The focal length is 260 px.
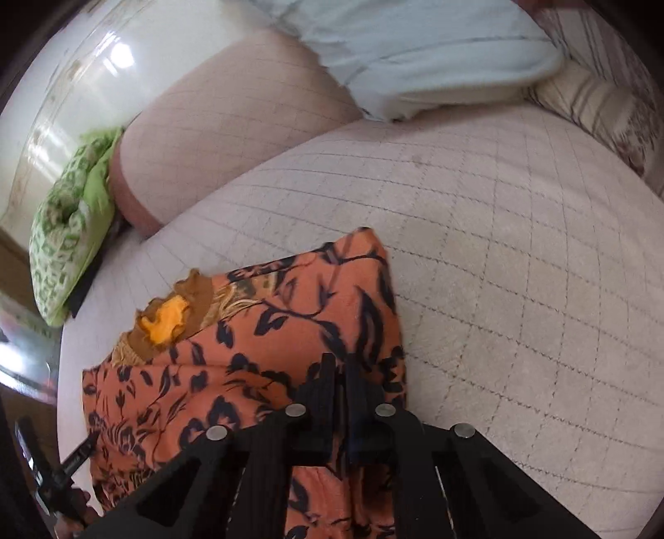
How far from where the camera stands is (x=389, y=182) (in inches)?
8.86

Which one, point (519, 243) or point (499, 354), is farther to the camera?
point (519, 243)

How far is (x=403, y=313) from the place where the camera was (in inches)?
6.63

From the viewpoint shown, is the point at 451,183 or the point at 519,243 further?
the point at 451,183

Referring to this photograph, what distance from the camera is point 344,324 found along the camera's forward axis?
0.473ft

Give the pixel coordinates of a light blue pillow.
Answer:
(423, 54)

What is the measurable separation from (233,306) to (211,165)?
0.947 feet

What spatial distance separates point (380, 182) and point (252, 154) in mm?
245

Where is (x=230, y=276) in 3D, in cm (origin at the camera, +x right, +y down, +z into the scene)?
(-9.9, -1.4, 22.4)

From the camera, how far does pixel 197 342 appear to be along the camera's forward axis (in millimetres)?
200

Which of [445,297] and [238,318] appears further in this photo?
[238,318]

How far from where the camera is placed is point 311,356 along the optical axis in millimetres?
154

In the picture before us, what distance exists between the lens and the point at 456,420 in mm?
127

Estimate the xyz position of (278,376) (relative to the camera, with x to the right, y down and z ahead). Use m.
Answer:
(-0.039, 0.057, 0.161)

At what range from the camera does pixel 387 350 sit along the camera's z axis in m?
0.136

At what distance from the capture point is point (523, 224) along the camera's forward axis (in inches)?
6.20

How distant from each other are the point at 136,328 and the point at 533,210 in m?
0.439

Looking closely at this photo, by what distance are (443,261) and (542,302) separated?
8.0 cm
